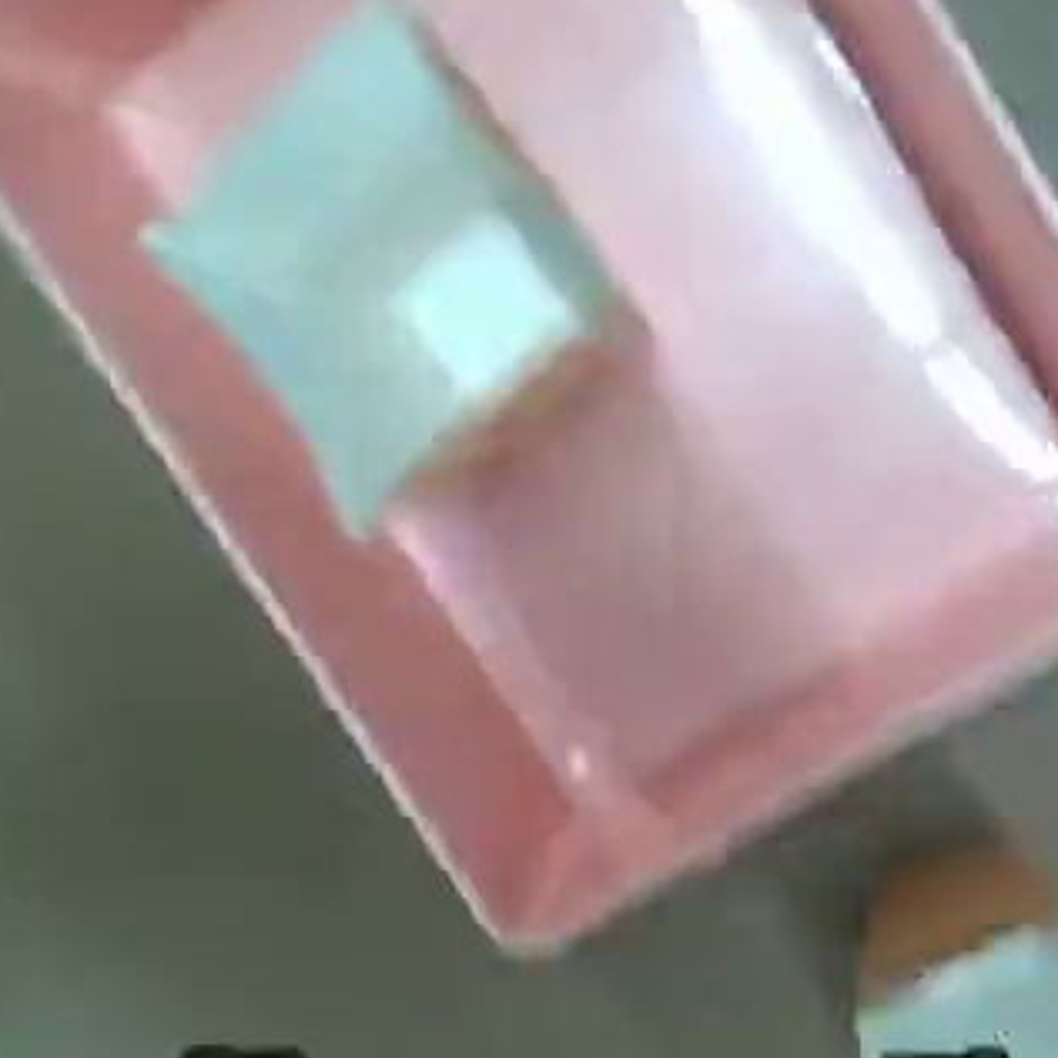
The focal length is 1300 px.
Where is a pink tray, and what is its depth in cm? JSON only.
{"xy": [744, 574], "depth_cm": 45.4}
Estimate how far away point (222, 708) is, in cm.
48.7
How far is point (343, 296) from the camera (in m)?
0.308
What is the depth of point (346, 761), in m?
0.487
